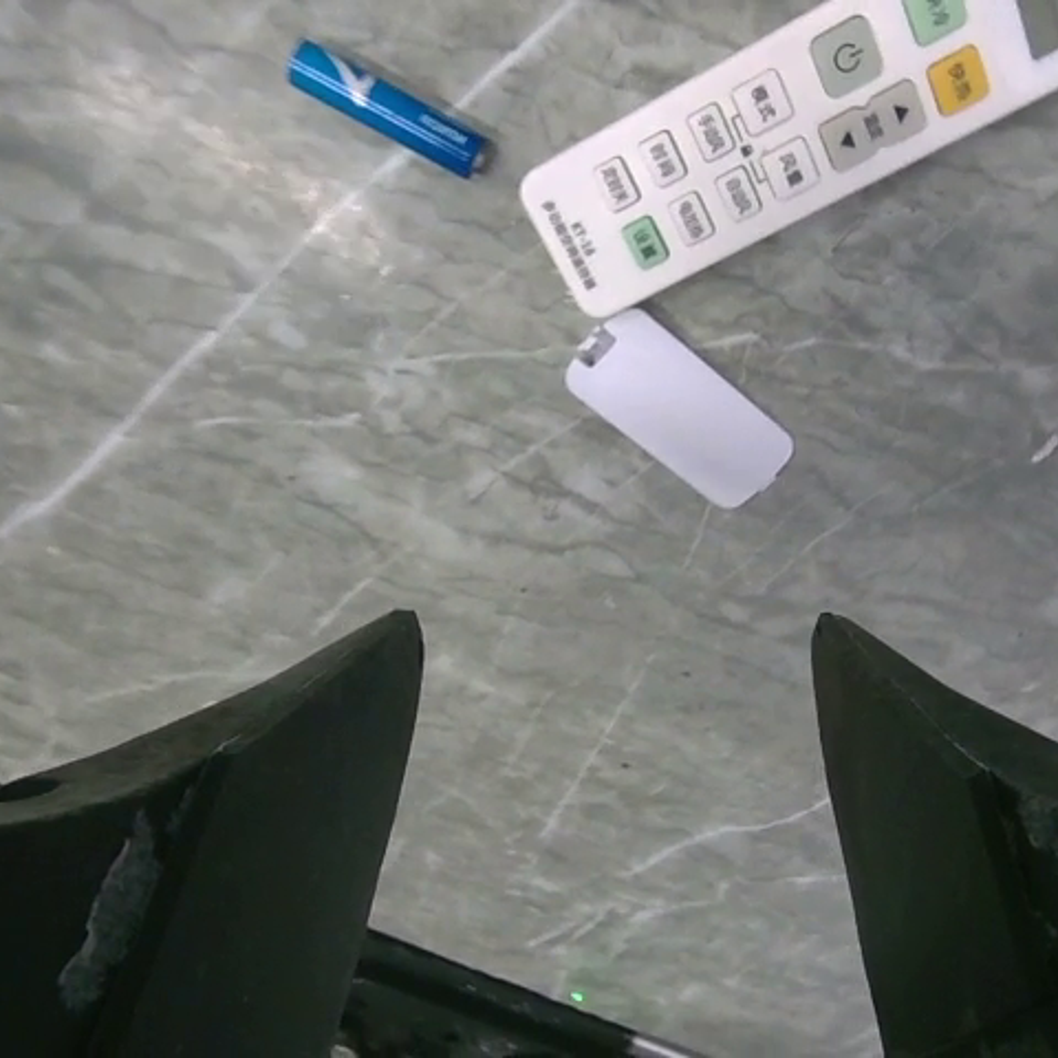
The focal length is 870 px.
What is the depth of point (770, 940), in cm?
32.3
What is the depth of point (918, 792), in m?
0.09
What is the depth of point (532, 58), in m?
0.19
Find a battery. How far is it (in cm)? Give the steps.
Pixel: (320, 71)
Opposite edges: (291, 57), (485, 161)
Size in the image = √((485 - 291)² + (161 - 57)²) = 220 px
Real size ≈ 4.5 cm
Distance from the camera = focal length · real size / size in the image = 870 · 4.5 / 220 = 17.8 cm
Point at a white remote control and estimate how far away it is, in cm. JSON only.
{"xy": [862, 87], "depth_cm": 17.3}
